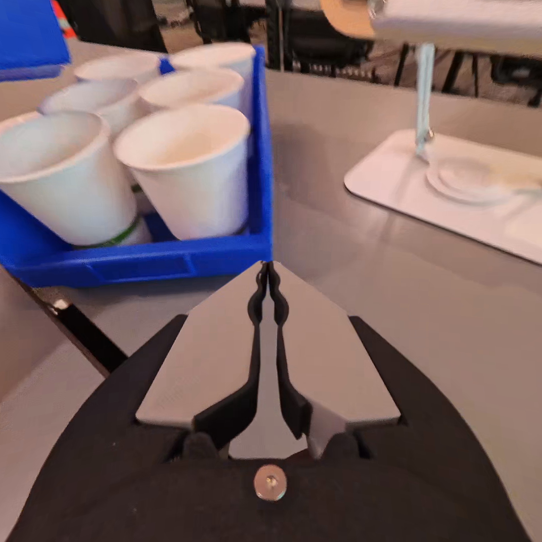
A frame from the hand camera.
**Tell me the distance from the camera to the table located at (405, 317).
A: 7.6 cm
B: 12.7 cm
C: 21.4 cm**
C

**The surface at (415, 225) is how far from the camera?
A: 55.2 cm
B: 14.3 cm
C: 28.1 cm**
C

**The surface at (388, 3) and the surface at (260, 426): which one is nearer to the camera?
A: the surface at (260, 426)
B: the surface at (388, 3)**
A

